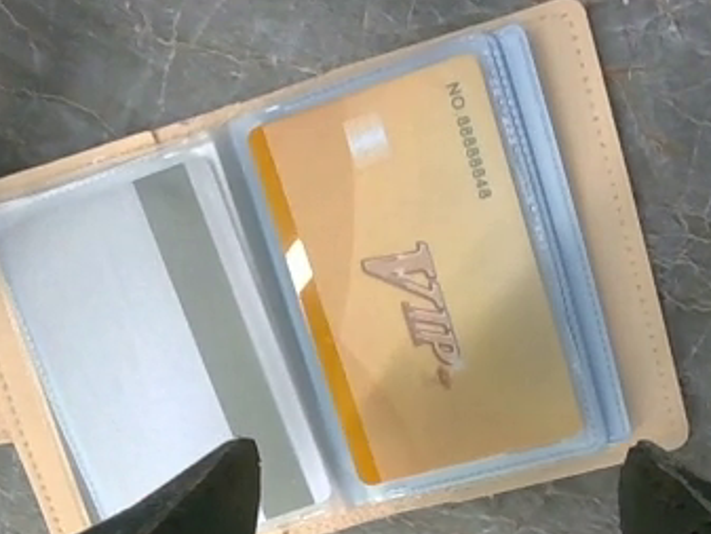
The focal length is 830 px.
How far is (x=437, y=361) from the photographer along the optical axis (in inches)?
7.46

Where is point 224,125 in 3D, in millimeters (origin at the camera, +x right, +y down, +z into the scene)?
(-30, -33, 204)

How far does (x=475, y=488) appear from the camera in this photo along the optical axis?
0.645ft

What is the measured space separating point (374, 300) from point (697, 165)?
0.079m

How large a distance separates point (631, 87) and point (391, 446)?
3.87 inches

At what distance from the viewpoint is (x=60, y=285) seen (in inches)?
8.43

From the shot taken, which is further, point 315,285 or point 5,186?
point 5,186

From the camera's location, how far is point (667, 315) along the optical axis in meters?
0.184

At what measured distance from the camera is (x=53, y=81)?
8.37 inches

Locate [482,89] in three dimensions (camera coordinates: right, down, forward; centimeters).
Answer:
(2.9, -3.9, 18.8)

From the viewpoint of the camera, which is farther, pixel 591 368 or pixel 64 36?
pixel 64 36

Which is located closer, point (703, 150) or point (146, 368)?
point (703, 150)

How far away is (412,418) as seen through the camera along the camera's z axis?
192 mm

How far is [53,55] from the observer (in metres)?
0.212

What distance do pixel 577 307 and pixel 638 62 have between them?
56 mm

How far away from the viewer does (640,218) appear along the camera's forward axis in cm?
18.4

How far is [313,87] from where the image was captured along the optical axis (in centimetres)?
19.9

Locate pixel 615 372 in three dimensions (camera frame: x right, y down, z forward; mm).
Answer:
(60, 24, 186)

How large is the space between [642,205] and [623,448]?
0.057 m

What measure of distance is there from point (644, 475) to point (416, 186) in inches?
3.51

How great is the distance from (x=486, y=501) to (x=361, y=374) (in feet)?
0.145
